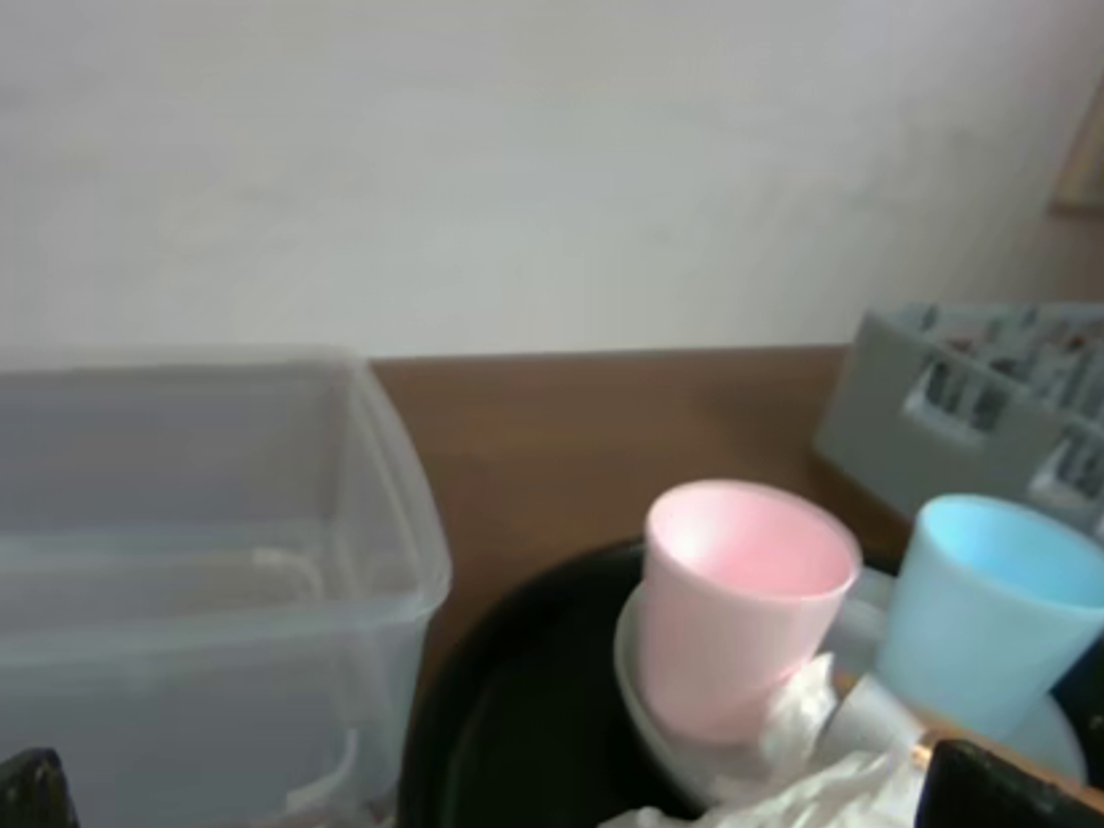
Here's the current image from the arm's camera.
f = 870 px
Input: How wide is the pink cup, for grasping purposes (m)? Answer in a sentence.
Output: The true width of the pink cup is 0.068 metres.
Input: If you measured the pink cup with a tape, what would you get along its longest side (m)? Answer in a sentence.
Output: The estimated length of the pink cup is 0.101 metres.
Input: How far away does the pink cup sit from the point where this was shot (m)? Answer in a sentence.
Output: The range from the camera to the pink cup is 0.356 metres.
